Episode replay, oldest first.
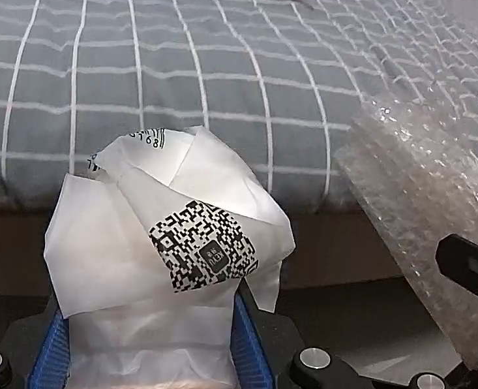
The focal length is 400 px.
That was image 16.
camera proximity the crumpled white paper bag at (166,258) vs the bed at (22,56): The crumpled white paper bag
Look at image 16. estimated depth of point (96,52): 0.287 m
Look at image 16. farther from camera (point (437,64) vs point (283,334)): Point (437,64)
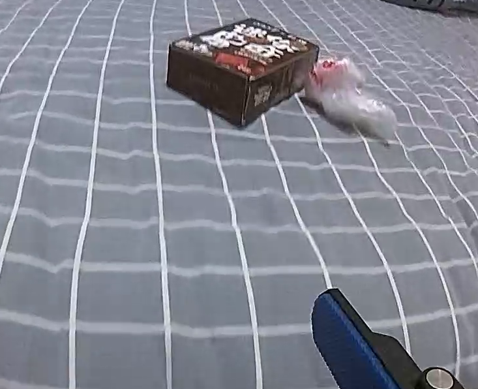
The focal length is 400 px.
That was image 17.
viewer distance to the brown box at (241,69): 0.320 m
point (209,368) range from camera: 0.191 m
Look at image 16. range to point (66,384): 0.087 m
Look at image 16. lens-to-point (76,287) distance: 0.090 m
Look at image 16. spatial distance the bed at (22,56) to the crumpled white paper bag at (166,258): 0.258 m
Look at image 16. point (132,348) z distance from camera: 0.089 m
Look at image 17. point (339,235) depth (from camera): 0.269 m
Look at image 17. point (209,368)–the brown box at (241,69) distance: 0.231 m
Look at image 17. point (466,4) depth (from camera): 1.019 m
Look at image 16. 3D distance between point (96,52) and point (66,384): 0.266 m
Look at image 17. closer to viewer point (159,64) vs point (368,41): Point (159,64)
